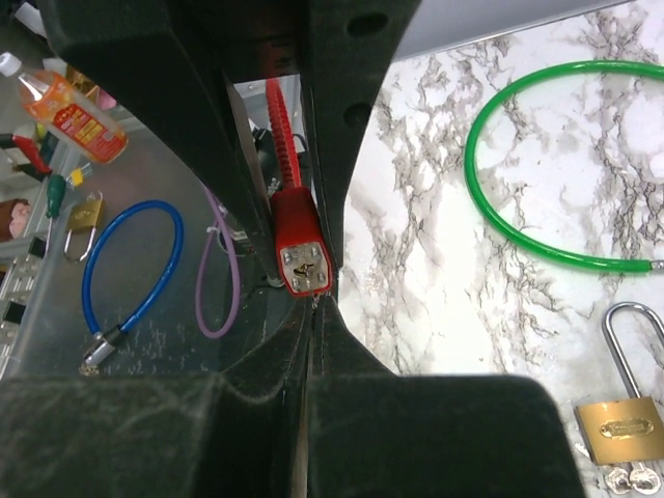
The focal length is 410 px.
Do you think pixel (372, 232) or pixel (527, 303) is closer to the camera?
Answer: Pixel (527, 303).
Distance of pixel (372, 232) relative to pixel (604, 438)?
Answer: 29.8 centimeters.
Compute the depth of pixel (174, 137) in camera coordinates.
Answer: 10.0 centimeters.
